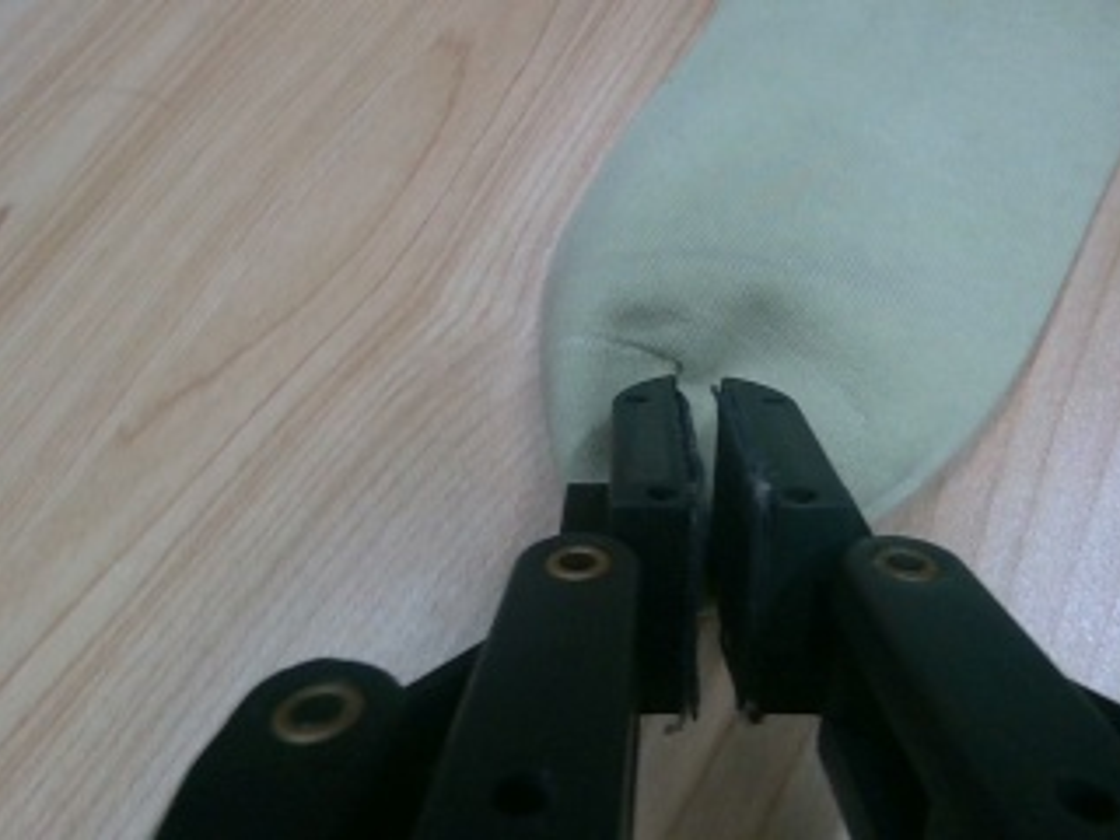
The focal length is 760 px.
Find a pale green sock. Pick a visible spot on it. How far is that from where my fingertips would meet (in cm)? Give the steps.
Where the fingertips would meet: pixel (691, 471), depth: about 11.4 cm
Pale green sock: pixel (820, 246), depth: about 10.5 cm
Forward = object depth - fingertip depth = 10.5 - 11.4 = -0.9 cm
Right of the fingertips: about 1.7 cm
Down from the fingertips: about -3.1 cm
Total distance = sqrt(forward^2 + right^2 + down^2) = sqrt((-0.9)^2 + 1.7^2 + (-3.1)^2) = 3.6 cm
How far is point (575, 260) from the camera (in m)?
0.116
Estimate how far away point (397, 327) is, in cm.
13.1
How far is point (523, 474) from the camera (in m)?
0.116
